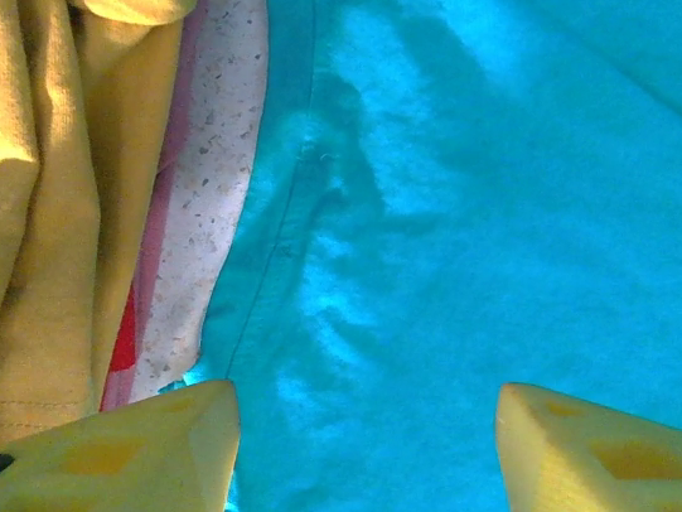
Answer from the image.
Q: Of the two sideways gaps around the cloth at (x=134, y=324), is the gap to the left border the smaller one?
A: yes
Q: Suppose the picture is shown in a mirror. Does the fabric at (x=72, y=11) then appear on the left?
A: no
